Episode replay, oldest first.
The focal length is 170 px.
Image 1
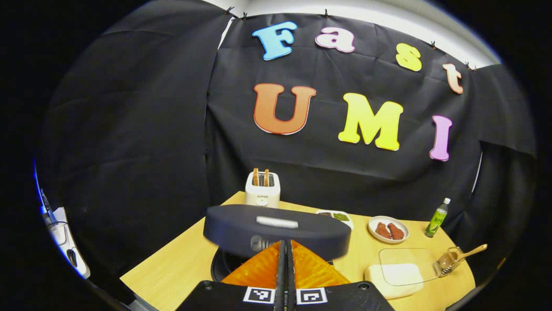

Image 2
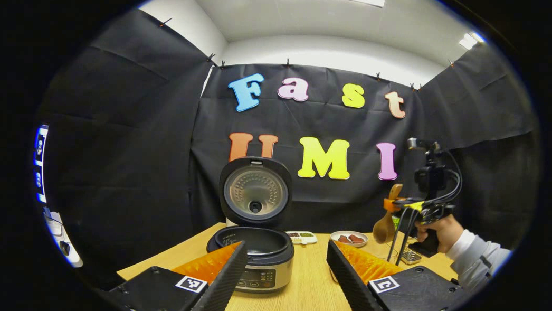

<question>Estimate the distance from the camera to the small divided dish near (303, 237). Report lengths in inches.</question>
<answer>about 28.8 inches</answer>
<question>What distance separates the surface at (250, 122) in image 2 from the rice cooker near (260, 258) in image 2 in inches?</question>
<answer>about 38.0 inches</answer>
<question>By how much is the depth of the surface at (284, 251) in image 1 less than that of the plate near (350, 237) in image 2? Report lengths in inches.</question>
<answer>22.8 inches</answer>
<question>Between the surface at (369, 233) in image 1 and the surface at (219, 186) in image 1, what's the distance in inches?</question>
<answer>about 33.2 inches</answer>
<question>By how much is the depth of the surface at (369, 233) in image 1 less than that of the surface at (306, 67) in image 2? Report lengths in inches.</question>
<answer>25.0 inches</answer>
